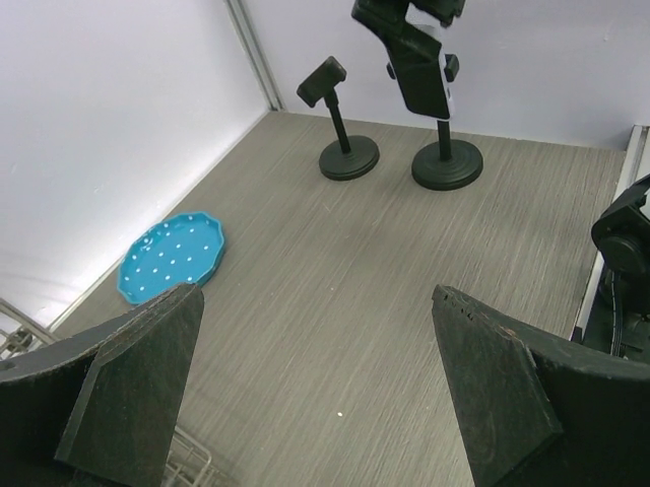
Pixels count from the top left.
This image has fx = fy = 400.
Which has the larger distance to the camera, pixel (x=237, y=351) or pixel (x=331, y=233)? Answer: pixel (x=331, y=233)
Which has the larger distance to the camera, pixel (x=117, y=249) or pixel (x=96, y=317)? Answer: pixel (x=117, y=249)
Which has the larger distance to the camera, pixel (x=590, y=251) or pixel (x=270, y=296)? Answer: pixel (x=270, y=296)
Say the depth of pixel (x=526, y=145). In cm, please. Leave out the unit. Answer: 63.7
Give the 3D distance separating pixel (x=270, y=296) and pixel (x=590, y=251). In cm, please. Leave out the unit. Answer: 42.5
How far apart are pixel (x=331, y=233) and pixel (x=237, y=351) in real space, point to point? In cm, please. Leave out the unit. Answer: 22.6
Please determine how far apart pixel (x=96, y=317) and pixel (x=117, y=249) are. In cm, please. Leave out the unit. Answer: 15.5
